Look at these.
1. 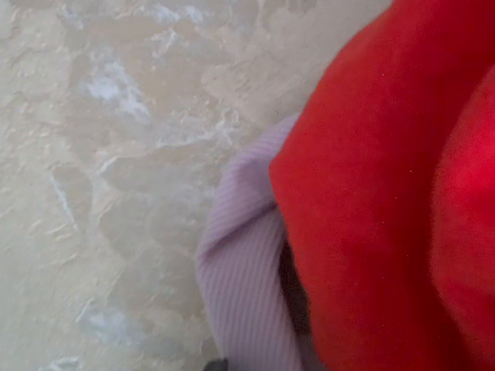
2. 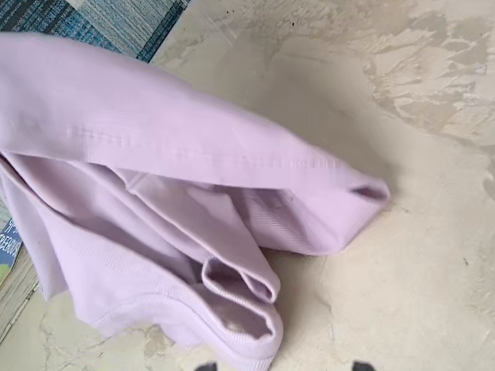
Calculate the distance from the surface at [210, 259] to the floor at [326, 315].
8 cm
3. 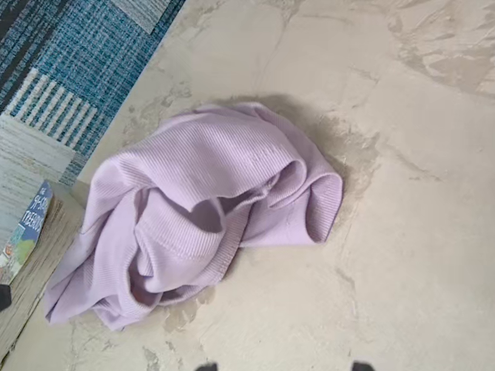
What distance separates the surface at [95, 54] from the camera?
63 cm
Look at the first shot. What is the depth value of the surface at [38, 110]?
14 cm
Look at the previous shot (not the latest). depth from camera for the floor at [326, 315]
27 cm
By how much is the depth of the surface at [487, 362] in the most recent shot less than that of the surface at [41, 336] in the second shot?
27 cm
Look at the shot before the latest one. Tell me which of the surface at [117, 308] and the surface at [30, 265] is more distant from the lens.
the surface at [30, 265]
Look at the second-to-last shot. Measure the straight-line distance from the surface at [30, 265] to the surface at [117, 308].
24 cm
